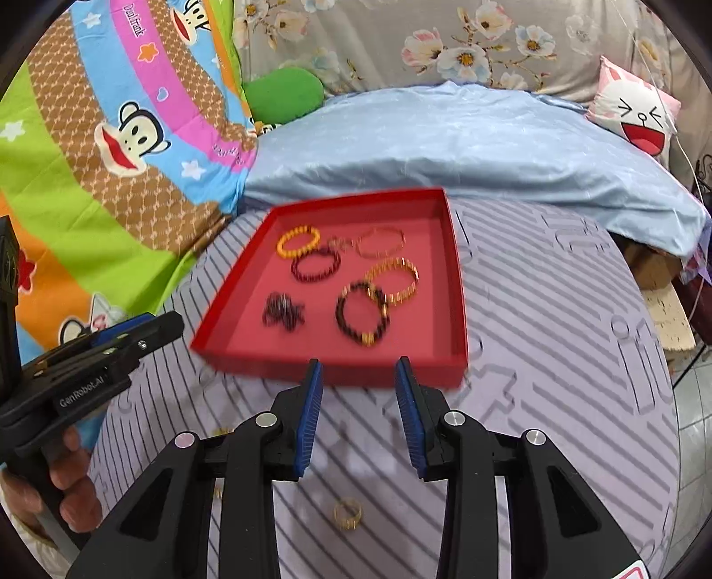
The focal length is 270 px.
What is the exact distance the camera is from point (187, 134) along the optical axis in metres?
0.496

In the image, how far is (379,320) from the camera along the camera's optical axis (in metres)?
0.259

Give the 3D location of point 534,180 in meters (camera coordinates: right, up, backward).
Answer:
(0.306, 0.206, -0.374)

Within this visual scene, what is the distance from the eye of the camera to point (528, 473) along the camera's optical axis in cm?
5.2

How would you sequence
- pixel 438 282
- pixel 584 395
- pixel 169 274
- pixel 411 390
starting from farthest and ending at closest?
1. pixel 169 274
2. pixel 438 282
3. pixel 584 395
4. pixel 411 390

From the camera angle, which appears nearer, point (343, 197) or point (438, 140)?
point (343, 197)

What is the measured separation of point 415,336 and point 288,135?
761 mm

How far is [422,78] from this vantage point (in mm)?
848

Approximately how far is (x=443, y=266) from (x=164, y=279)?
1.461 feet

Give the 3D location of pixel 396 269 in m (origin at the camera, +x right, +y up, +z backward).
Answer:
(0.042, 0.033, -0.299)

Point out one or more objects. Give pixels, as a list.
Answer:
- small gold ring [348,515]

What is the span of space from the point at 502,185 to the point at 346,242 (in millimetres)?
297

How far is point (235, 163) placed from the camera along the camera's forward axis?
571 millimetres

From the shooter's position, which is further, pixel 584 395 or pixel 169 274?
pixel 169 274

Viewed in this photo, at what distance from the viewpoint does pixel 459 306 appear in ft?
0.683

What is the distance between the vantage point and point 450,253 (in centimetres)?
26.1

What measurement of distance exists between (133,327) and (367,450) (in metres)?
0.180

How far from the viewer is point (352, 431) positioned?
19.7 centimetres
